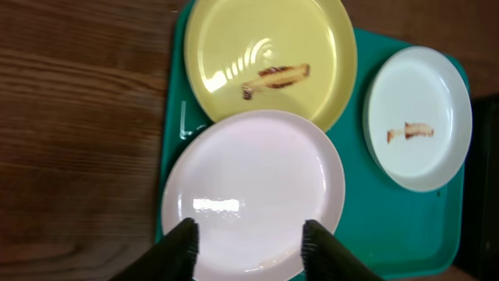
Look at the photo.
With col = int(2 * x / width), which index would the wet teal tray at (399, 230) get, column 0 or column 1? Column 1.
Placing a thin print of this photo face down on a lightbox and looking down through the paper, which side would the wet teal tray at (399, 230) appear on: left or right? Left.
